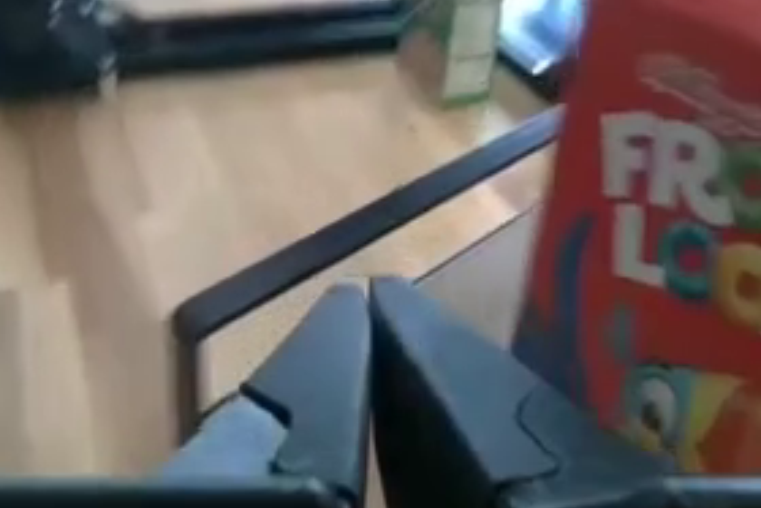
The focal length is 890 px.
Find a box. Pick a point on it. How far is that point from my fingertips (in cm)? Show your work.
Where the fingertips would meet: pixel (370, 309), depth ≈ 10.9 cm
Box: pixel (449, 39), depth ≈ 62.9 cm
Forward = object depth − fingertip depth = 62.9 − 10.9 = 52.0 cm
Right of the fingertips ≈ 10.6 cm
Down from the fingertips ≈ -10.3 cm
Total distance = √(forward² + right² + down²) = √(52.0² + 10.6² + (-10.3)²) = 54.1 cm
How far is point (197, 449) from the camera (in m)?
0.064
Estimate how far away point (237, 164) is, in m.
0.578
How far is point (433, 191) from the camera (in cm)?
22.6
